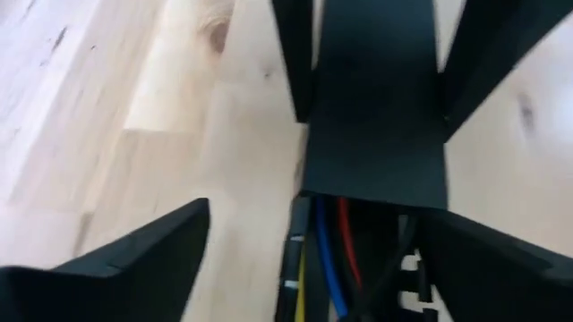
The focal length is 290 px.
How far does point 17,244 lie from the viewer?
13.3 cm

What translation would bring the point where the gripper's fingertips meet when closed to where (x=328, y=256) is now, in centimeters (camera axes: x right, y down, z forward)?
(0.6, 1.8, 0.6)

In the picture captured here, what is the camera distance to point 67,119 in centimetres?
15.6

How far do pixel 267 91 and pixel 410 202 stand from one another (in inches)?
4.14

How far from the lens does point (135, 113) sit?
158 mm

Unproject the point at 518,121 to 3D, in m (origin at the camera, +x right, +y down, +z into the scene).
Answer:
(0.131, -0.024, 0.163)

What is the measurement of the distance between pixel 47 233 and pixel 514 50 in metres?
0.196

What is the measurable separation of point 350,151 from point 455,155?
3.58 inches

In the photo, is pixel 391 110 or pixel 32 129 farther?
pixel 32 129

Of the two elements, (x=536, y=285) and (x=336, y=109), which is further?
(x=336, y=109)

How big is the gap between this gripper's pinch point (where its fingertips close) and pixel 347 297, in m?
0.034

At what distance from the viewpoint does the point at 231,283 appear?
0.130 m

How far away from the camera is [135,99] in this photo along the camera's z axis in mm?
161

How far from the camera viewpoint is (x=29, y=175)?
5.68 inches

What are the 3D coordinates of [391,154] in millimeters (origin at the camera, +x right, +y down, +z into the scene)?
(34, -3, 96)

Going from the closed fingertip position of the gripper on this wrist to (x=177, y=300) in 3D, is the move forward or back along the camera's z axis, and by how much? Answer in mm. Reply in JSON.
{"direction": "back", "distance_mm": 33}

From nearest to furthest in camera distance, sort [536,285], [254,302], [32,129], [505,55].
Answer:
[536,285] → [505,55] → [254,302] → [32,129]

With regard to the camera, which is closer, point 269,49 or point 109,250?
point 109,250

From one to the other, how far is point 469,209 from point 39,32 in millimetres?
266

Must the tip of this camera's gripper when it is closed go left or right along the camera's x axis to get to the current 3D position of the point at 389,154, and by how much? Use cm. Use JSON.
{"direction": "right", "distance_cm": 2.3}

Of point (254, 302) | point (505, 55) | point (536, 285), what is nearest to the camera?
point (536, 285)

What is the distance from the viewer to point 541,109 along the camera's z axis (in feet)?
0.546

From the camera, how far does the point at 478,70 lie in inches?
3.41

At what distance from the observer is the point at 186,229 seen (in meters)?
0.080

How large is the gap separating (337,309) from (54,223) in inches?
5.34

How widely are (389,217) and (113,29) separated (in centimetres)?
19.3

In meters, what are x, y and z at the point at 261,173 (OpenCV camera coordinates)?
(-0.014, 0.005, 0.148)
